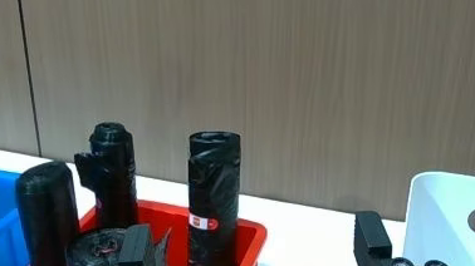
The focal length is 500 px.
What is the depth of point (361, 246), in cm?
15.0
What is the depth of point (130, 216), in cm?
46.6
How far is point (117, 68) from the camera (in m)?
0.66
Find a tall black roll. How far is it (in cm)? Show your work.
Location: (212, 149)
Edge pixels: (190, 222), (235, 222)
Size in the image = 235 - 190 = 45 px
Actual size: about 4.0 cm
Depth = focal length * actual size / size in the image = 500 * 4.0 / 45 = 44.4 cm
